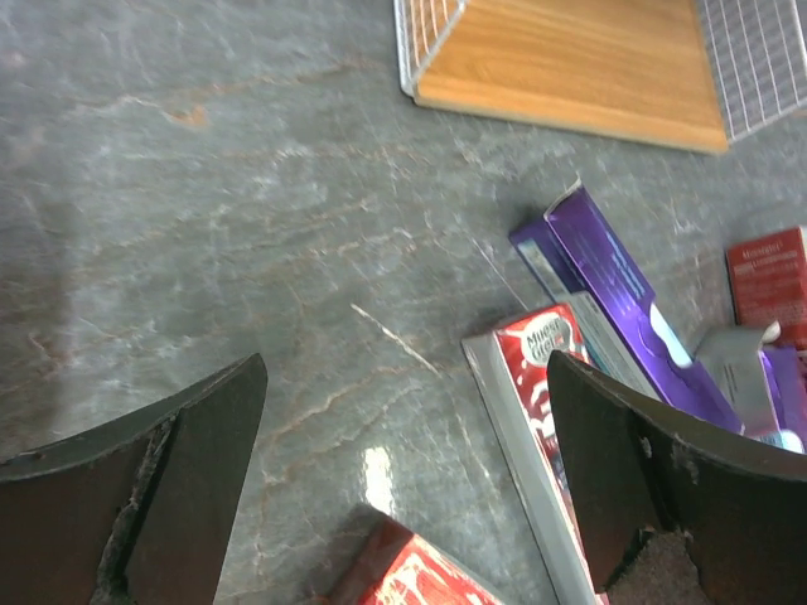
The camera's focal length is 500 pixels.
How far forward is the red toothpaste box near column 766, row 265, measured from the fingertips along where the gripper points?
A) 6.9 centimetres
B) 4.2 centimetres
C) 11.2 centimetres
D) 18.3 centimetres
D
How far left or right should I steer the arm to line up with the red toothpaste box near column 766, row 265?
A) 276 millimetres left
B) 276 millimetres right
B
